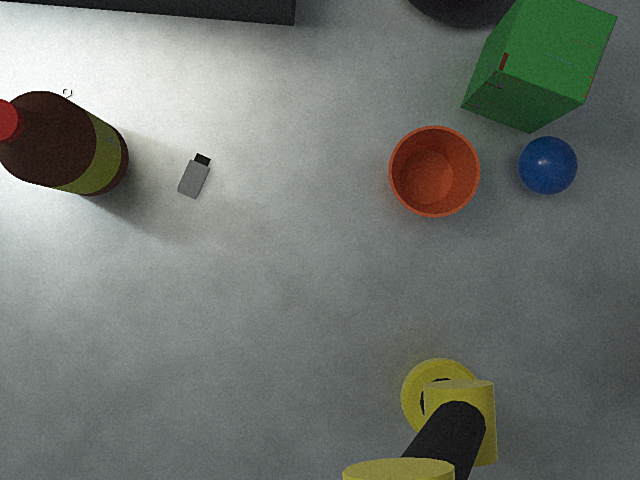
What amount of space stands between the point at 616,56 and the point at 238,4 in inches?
14.76

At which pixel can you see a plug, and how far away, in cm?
(194,176), 103.0 cm

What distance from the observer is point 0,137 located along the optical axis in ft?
2.42

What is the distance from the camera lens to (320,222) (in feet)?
3.40

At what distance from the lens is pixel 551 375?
103.6 centimetres

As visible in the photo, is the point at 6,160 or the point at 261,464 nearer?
the point at 6,160

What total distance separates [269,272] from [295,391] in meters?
0.12

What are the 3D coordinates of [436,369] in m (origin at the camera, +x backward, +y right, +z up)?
(-1.001, 0.110, -0.123)

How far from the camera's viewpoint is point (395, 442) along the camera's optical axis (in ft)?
3.40

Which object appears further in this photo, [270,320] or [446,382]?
[270,320]

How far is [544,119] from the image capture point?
3.082 ft

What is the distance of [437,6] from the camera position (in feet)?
3.37

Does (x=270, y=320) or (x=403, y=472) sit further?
(x=270, y=320)

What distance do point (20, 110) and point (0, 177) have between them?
11.96 inches

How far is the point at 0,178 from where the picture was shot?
103.8cm

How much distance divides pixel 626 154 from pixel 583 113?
0.191ft

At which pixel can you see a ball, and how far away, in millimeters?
(547, 165), 982 millimeters

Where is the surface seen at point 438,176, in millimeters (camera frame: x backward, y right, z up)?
(-1034, 116, 62)

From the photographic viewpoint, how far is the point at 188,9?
1005 mm
